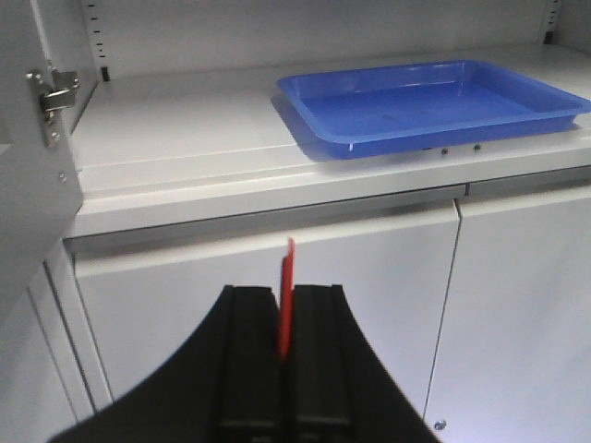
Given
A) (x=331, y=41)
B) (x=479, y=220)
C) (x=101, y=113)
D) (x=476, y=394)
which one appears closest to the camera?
(x=479, y=220)

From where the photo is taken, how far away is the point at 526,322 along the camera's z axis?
657 millimetres

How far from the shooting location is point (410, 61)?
0.848 metres

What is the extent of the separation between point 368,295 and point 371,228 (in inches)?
3.81

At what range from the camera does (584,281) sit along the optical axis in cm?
64.0

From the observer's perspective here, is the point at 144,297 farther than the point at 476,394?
No

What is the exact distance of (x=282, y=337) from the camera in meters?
0.091

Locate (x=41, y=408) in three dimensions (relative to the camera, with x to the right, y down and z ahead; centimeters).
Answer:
(-28.0, 24.0, 52.8)

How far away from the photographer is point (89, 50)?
0.750 metres

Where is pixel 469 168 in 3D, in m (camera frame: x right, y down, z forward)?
(0.203, -0.035, 0.502)

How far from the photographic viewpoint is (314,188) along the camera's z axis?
465 mm

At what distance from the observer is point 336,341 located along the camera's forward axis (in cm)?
9.1

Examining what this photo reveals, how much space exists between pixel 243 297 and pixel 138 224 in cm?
36.1

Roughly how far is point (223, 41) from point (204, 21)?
1.73 inches

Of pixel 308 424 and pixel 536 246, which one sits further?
pixel 536 246

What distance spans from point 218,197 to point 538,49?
0.782 meters

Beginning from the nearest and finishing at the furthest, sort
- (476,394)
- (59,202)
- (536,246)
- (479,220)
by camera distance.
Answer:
(59,202) → (479,220) → (536,246) → (476,394)

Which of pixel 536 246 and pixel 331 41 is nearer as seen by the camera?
pixel 536 246

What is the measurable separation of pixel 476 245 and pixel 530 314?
0.180m

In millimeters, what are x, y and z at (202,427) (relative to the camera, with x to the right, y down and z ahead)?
(-12, 32, 65)

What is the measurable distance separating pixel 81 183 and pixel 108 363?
0.210 metres

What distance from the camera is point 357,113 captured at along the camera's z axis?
23.91 inches

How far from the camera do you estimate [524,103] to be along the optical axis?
2.014ft
